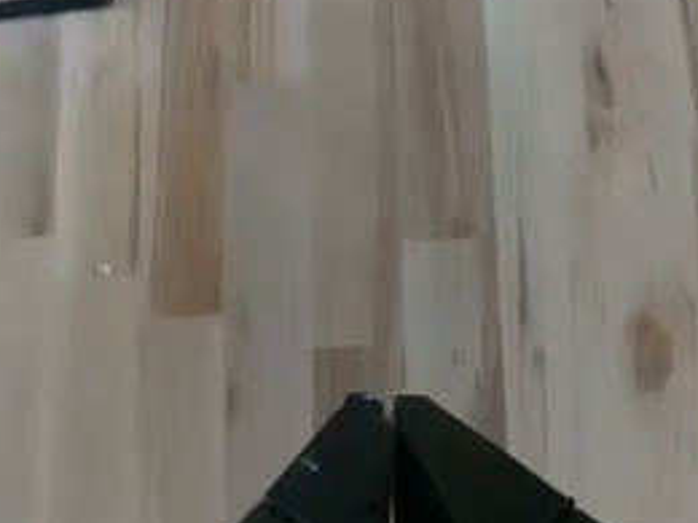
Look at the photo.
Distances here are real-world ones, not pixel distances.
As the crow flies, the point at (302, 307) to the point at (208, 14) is 16 centimetres.
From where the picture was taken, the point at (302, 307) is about 42 centimetres away.
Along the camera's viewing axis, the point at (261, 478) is 41 centimetres out.
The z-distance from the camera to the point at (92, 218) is 44 centimetres.
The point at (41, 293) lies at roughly 44 centimetres from the camera.
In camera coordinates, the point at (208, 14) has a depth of 46 centimetres.
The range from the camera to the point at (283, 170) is 43 centimetres.
